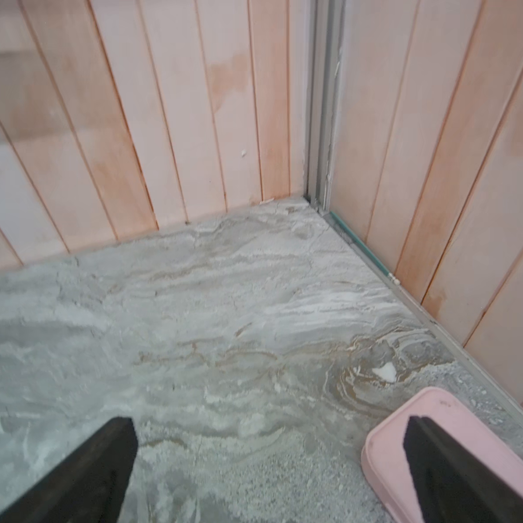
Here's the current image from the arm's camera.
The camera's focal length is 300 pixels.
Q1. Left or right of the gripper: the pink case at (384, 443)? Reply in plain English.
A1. To grasp the pink case at (384, 443), the jaws have to slide right.

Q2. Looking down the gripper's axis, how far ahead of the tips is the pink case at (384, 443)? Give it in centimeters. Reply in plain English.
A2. Depth-wise, along the approach, the pink case at (384, 443) lies in front of the fingers by 7.4 centimetres.

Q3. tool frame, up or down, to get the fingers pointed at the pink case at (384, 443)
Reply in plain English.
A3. For pointing at the pink case at (384, 443), the required vertical shift in gripper coordinates is down.

